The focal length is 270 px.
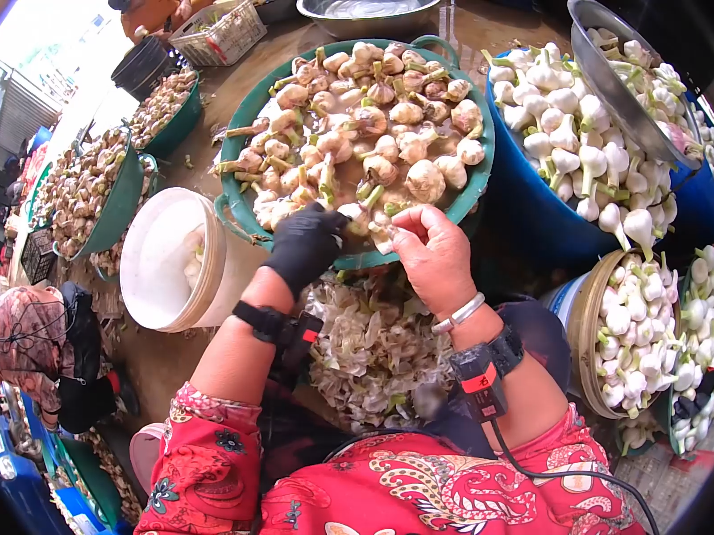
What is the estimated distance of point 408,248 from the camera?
0.251m

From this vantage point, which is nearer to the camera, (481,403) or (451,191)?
(481,403)

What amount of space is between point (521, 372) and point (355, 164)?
0.405m

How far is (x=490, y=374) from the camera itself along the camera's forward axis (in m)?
0.184

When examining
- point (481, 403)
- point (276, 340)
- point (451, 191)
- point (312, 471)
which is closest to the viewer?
point (481, 403)

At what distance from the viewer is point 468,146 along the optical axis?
38.4 cm

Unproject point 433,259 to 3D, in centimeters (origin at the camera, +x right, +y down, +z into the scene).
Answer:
(6.7, -0.7, 23.3)

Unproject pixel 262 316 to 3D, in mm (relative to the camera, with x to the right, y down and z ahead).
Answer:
(-98, 52, 271)

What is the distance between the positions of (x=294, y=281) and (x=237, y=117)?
443 millimetres

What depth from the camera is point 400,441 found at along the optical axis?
0.316m

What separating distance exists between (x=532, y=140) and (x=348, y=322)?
560mm

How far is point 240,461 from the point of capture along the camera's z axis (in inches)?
7.14

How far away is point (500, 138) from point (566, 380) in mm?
438

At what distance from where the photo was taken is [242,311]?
27.9cm

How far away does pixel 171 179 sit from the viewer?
983 mm

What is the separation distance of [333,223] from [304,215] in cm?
4.1

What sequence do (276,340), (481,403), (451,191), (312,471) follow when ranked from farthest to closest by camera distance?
1. (451,191)
2. (276,340)
3. (312,471)
4. (481,403)

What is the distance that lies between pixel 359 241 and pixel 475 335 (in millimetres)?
247

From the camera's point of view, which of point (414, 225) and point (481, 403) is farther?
point (414, 225)

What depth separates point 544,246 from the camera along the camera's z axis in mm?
552

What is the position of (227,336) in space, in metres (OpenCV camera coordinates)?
(-0.135, 0.074, 0.258)

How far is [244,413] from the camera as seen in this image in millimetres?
232
